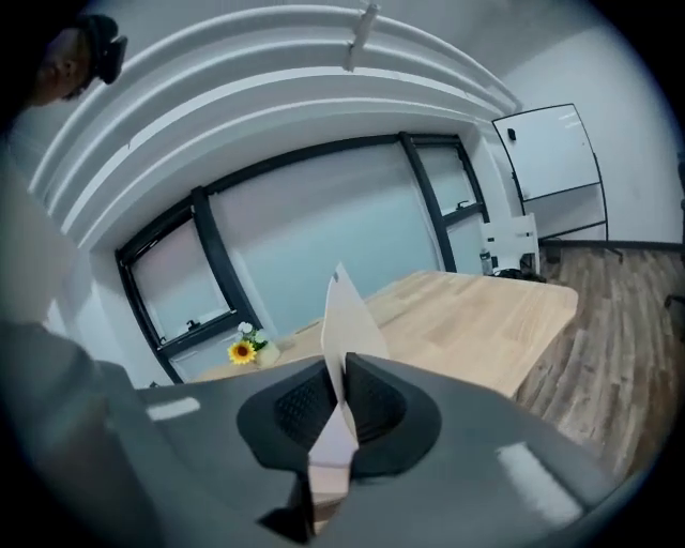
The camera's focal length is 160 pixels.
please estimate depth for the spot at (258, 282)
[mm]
1021
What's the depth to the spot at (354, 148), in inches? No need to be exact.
43
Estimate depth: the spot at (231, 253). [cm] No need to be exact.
96
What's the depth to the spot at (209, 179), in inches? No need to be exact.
30
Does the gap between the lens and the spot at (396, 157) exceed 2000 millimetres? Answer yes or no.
no
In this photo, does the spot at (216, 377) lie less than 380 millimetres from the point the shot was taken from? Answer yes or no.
no
